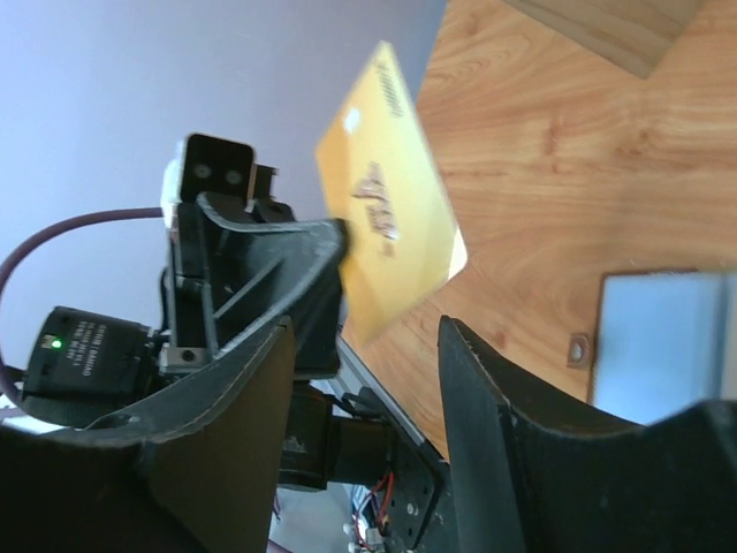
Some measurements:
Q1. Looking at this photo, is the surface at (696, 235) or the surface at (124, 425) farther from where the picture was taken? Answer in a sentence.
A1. When the surface at (696, 235) and the surface at (124, 425) are compared by camera distance, the farther is the surface at (696, 235).

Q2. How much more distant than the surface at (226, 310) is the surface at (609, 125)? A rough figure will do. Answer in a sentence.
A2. Relative to the surface at (226, 310), the surface at (609, 125) is further back by 14 cm.

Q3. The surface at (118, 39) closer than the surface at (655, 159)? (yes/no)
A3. no

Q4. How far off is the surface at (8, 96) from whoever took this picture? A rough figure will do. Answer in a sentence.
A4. The z-distance from the camera to the surface at (8, 96) is 58 cm.

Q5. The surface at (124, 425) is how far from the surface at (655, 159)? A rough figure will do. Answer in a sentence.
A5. From the surface at (655, 159) to the surface at (124, 425) it is 33 cm.

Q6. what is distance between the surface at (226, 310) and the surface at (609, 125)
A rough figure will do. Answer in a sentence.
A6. Going straight from the surface at (226, 310) to the surface at (609, 125) covers 29 cm.

